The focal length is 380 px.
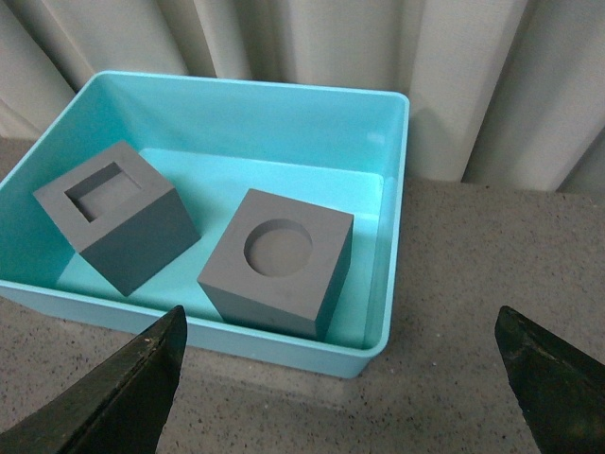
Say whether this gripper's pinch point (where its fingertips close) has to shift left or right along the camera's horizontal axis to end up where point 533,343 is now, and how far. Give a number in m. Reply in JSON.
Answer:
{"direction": "right", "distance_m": 0.044}

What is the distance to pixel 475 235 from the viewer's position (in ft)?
1.207

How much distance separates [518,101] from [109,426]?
41.6 cm

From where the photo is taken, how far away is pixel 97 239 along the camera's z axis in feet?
0.951

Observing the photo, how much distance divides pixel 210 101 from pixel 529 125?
32.0cm

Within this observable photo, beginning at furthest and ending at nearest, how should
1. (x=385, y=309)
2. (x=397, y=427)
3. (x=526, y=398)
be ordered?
1. (x=397, y=427)
2. (x=385, y=309)
3. (x=526, y=398)

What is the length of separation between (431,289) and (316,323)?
0.140m

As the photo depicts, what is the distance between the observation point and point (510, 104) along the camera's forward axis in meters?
0.371

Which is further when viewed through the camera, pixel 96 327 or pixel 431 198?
pixel 431 198

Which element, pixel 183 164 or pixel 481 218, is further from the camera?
pixel 183 164

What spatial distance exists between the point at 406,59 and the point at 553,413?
1.155 ft

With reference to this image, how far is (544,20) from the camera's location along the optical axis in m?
0.308

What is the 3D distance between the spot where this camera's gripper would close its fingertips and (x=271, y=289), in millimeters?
160

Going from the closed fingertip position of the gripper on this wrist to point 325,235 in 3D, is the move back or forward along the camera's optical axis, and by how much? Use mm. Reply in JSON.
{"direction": "forward", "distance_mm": 178}

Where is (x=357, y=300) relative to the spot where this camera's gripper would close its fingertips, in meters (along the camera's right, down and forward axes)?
(0.041, 0.039, 0.236)

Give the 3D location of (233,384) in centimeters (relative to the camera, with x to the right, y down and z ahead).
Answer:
(-5.6, 12.3, 30.2)

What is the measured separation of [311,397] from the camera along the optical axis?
29.3cm

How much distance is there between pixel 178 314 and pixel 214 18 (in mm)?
305

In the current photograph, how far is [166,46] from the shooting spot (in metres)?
0.360

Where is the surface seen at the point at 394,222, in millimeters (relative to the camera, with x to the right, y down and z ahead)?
(63, -6, 260)

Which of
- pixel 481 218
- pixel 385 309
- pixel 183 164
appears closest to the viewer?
pixel 385 309

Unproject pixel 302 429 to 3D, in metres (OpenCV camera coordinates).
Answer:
(-0.001, 0.149, 0.281)

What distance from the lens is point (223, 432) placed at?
283mm

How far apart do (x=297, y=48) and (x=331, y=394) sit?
0.302 m

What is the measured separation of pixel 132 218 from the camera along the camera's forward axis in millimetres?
304

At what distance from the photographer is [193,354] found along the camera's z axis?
0.319 m

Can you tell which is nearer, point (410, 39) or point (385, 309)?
point (385, 309)
